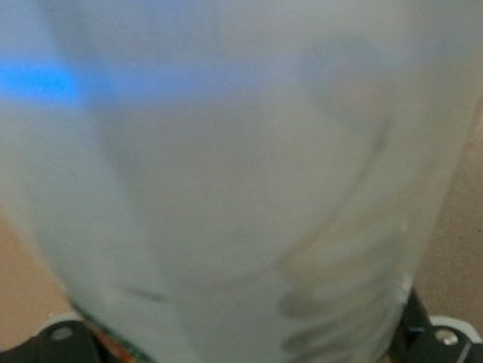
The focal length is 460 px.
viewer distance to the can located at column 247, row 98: 7 in
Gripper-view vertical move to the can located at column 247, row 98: Up
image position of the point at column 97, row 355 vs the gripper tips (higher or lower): Lower
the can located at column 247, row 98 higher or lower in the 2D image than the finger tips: Higher
